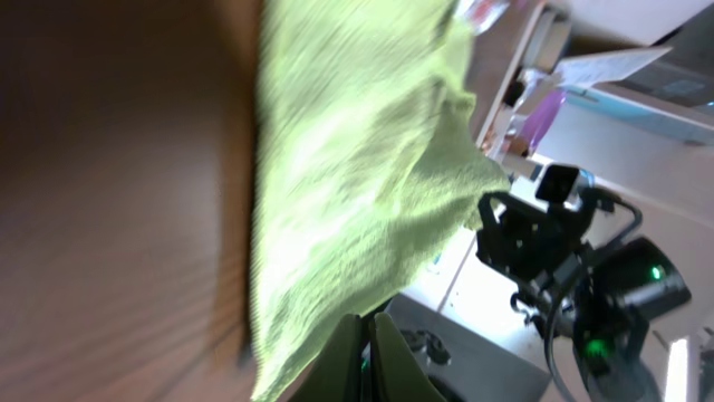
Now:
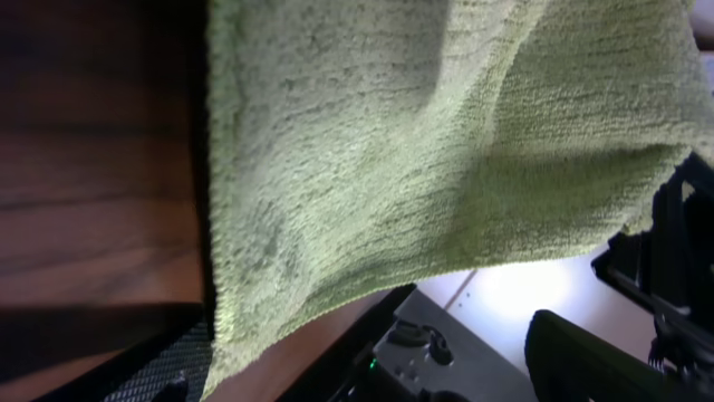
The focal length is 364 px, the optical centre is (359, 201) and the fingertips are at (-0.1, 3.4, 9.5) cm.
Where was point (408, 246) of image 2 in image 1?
[367, 285]
